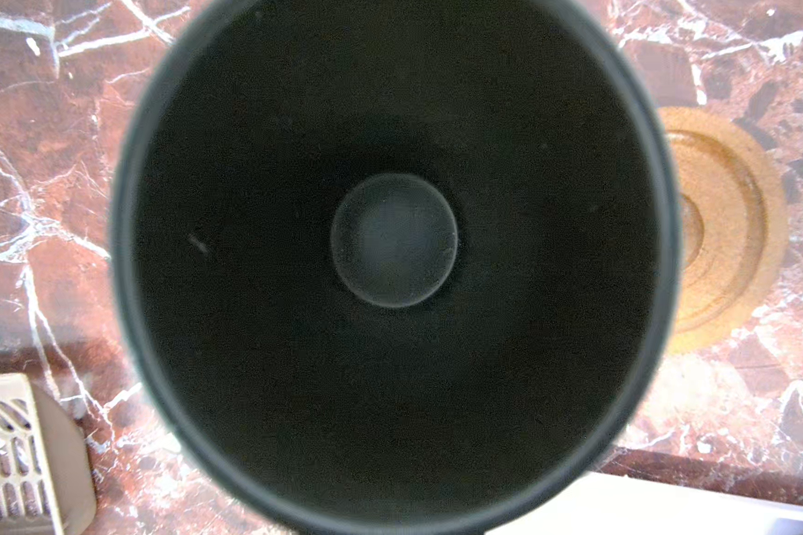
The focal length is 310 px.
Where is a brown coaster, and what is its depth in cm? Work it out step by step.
Location: (731, 187)
Edges: (721, 118), (729, 333)
Apparent span = sqrt((729 - 721)^2 + (333 - 118)^2) = 215 px
True span ≈ 9.5 cm
Distance from the camera = focal length * true span / apparent span = 310 * 9.5 / 215 = 13.7 cm
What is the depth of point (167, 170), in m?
0.055
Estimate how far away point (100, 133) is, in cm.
16.3
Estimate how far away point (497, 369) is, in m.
0.080
